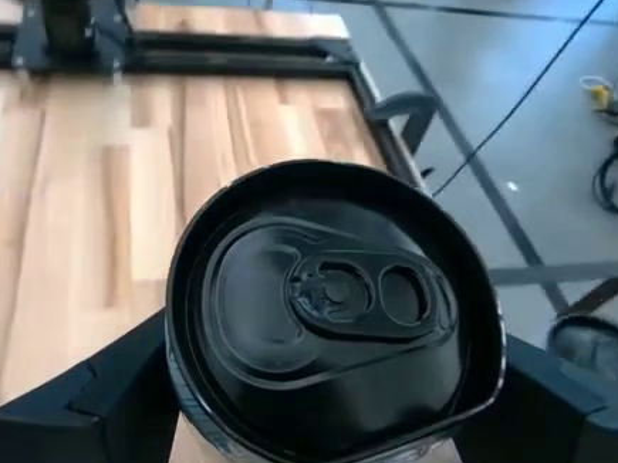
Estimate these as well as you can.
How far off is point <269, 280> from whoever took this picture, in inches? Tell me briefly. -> Point <269, 280> appears at a camera distance of 3.1 inches.
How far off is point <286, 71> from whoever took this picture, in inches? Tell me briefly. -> Point <286, 71> appears at a camera distance of 24.8 inches.
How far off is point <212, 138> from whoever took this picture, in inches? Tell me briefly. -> Point <212, 138> appears at a camera distance of 20.8 inches.
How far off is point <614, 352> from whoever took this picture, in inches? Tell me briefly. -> Point <614, 352> appears at a camera distance of 8.0 inches.
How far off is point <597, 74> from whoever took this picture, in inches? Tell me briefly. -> Point <597, 74> appears at a camera distance of 110.0 inches.
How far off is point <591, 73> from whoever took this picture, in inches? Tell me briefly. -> Point <591, 73> appears at a camera distance of 110.0 inches.
